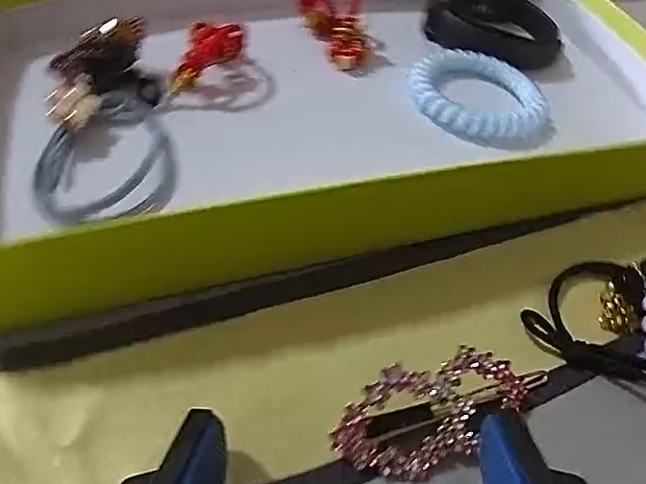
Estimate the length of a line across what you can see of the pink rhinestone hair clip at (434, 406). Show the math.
Actual size ≈ 4.0 cm
Endpoints: (369, 471), (488, 353)
Apparent size = √((488 - 369)² + (471 - 353)²) = 168 px
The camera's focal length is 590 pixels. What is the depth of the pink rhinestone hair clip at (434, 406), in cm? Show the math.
Depth = focal length · actual size / apparent size = 590 · 4.0 / 168 = 14.0 cm
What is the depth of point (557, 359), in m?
0.157
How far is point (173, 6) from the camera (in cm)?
22.6
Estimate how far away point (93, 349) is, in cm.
13.6
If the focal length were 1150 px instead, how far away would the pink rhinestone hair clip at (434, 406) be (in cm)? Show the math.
Depth = focal length · actual size / apparent size = 1150 · 4.0 / 168 = 27.4 cm
